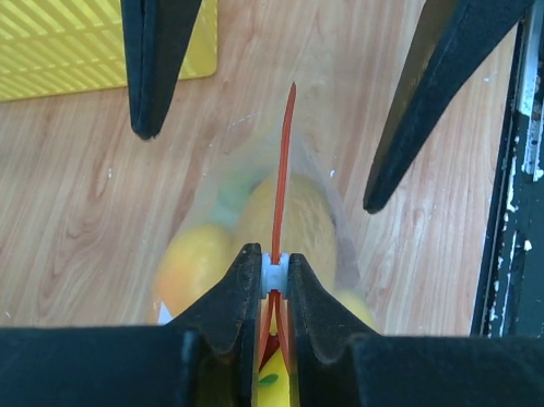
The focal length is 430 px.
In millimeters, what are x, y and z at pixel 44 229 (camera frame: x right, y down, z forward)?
(-225, 26, 422)

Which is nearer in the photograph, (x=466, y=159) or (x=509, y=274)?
(x=509, y=274)

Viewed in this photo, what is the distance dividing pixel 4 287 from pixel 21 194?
3.67 inches

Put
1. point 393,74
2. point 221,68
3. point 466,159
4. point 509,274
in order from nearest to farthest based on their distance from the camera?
point 509,274 < point 466,159 < point 393,74 < point 221,68

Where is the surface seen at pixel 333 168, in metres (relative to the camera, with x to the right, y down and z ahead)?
(0.056, -0.032, 0.388)

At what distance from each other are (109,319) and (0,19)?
258mm

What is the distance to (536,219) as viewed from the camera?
35.0 cm

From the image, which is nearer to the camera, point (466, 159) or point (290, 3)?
point (466, 159)

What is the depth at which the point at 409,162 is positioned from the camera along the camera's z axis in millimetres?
115

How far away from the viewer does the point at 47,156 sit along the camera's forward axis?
44.1 cm

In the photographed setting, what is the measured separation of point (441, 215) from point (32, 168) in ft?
1.324

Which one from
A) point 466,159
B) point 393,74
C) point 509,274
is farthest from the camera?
point 393,74

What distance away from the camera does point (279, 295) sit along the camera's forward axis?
13.8 centimetres

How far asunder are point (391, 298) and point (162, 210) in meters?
0.223

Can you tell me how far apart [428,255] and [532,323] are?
94mm

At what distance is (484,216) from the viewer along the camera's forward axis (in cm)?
35.7

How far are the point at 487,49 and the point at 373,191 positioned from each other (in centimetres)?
4.6

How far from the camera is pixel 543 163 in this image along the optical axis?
0.359 metres

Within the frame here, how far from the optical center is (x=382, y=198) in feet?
0.400

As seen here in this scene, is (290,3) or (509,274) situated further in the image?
(290,3)

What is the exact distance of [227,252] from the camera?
23.3cm

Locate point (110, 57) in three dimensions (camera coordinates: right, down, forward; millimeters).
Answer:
(-140, -127, 370)

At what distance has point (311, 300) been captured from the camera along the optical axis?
97 mm
